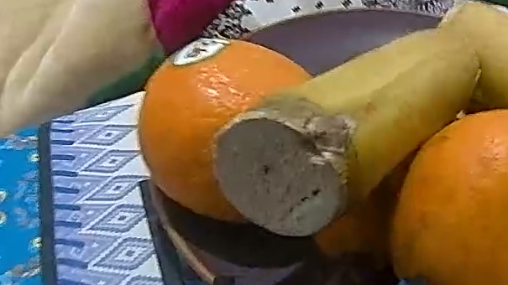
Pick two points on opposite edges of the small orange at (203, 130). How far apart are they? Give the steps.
Real size ≈ 5.5 cm
Opposite edges: (171, 198), (245, 42)
Apparent size = √((245 - 171)² + (198 - 42)²) = 173 px
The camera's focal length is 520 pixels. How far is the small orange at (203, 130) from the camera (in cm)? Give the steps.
Distance from the camera = focal length × real size / apparent size = 520 × 5.5 / 173 = 16.5 cm
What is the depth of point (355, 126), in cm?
11.1
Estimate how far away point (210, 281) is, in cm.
14.9
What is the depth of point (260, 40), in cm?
24.9
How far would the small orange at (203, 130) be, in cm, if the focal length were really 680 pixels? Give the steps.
Distance from the camera = focal length × real size / apparent size = 680 × 5.5 / 173 = 21.6 cm
